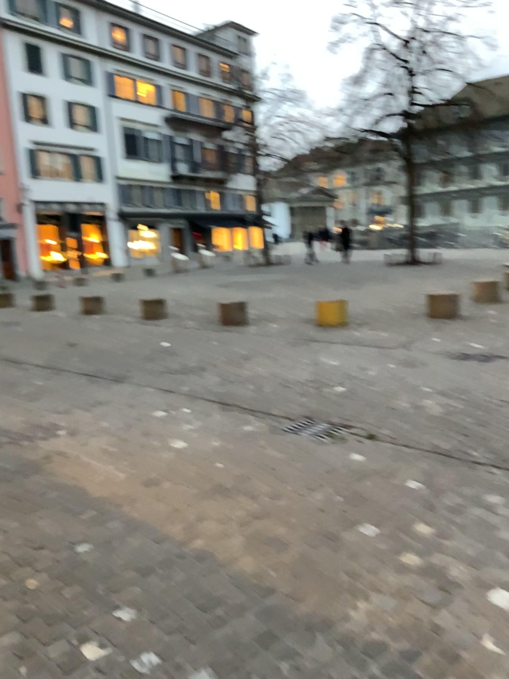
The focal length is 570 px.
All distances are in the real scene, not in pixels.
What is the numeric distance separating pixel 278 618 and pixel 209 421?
266 centimetres

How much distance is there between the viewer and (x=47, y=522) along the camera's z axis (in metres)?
3.02

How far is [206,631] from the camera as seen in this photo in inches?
82.0

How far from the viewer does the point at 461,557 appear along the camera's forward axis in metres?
2.50

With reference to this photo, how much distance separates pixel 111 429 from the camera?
4.61 meters

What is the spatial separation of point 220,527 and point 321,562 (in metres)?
0.60

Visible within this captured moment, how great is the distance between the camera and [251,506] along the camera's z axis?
313 cm

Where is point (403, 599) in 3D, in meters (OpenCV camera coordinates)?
(0.59, 1.05, 2.22)

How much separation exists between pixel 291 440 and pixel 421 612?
2.11 m

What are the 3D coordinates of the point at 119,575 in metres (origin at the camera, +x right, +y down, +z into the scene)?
(-0.59, 1.06, 2.48)

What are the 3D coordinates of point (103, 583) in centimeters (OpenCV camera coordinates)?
(-64, 107, 242)

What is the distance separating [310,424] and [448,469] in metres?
1.29

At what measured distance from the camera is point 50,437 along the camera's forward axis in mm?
4465

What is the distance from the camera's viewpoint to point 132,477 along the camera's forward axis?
3600mm

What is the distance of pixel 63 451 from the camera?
13.6 feet

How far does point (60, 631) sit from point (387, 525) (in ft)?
5.12

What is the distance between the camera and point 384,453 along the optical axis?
382 cm
